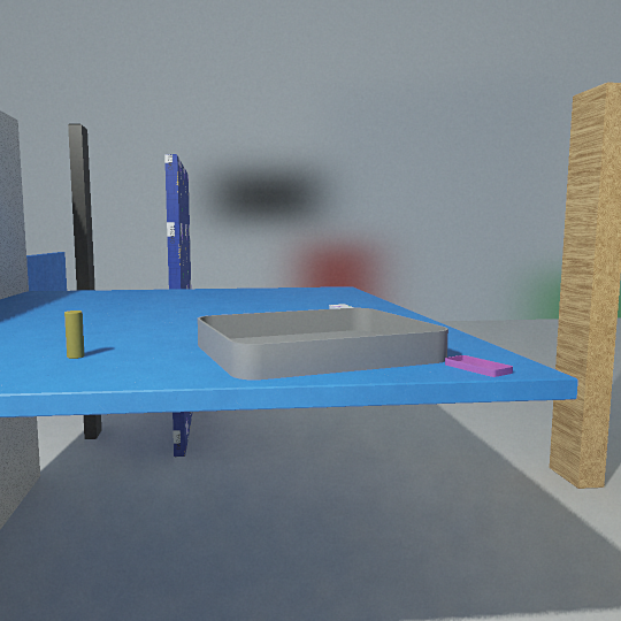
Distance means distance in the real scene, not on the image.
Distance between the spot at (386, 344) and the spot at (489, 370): 14.2 cm
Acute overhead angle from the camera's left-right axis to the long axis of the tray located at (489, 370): 56 deg
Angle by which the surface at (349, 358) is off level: 90 deg
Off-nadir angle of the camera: 82 deg
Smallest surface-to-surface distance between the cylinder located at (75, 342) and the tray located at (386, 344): 18.9 cm
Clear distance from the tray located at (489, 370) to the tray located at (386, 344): 1.0 cm
